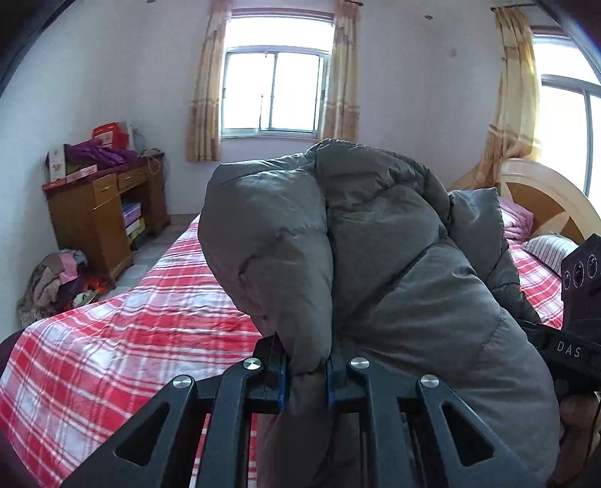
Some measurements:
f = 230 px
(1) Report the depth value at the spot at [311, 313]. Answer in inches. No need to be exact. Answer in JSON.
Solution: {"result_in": 4}
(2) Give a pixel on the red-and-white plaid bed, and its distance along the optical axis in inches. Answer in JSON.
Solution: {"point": [131, 338], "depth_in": 11}
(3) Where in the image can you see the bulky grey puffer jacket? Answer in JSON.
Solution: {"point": [375, 262]}
